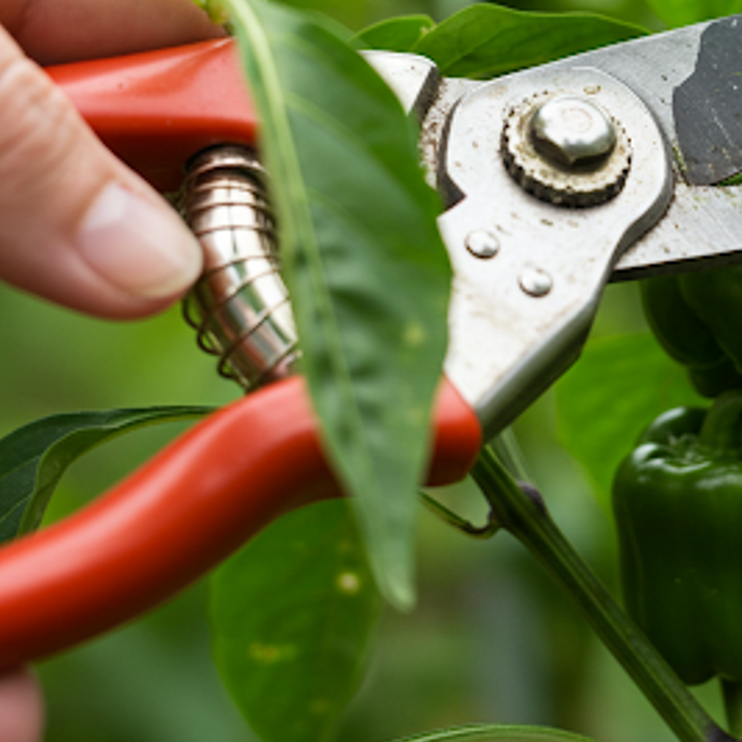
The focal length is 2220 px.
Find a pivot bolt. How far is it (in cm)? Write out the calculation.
Position in the image: (565, 151)
Opposite edges: (507, 123), (626, 176)
Size in pixels = sqrt((626 - 507)**2 + (176 - 123)**2) = 130 px
True size ~ 1.9 cm
Distance = focal length * true size / size in pixels = 2220 * 1.9 / 130 = 32.4 cm
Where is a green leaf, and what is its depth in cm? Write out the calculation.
Position in the image: (354, 265)
Opposite edges: (304, 15), (409, 598)
Size in pixels = sqrt((409 - 304)**2 + (598 - 15)**2) = 592 px
True size ~ 6.8 cm
Distance = focal length * true size / size in pixels = 2220 * 6.8 / 592 = 25.5 cm
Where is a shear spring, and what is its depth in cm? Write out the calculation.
Position in the image: (237, 270)
Opposite edges: (218, 148), (257, 387)
Size in pixels = sqrt((257 - 218)**2 + (387 - 148)**2) = 242 px
True size ~ 3.3 cm
Distance = focal length * true size / size in pixels = 2220 * 3.3 / 242 = 30.3 cm
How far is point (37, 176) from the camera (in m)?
0.30
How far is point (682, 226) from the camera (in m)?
0.33
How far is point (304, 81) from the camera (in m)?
0.26
